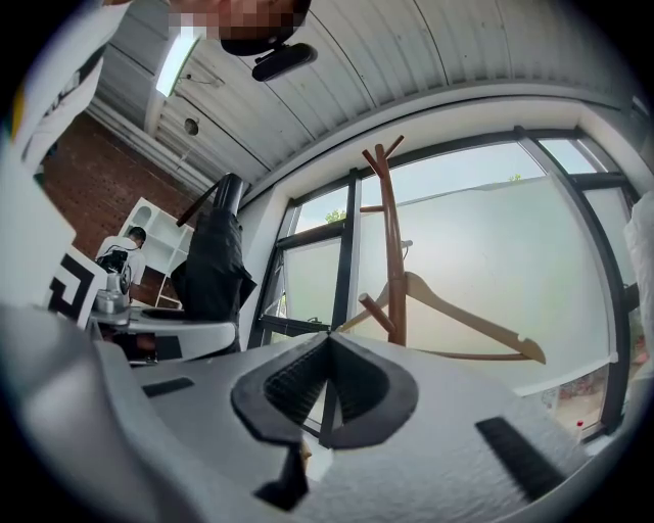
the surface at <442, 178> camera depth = 0.95 m
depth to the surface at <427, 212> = 0.91 m
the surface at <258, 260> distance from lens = 1.51 m
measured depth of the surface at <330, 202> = 1.61 m
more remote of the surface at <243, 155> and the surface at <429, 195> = the surface at <243, 155>
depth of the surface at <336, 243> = 1.34 m
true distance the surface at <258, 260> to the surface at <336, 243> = 0.83 m
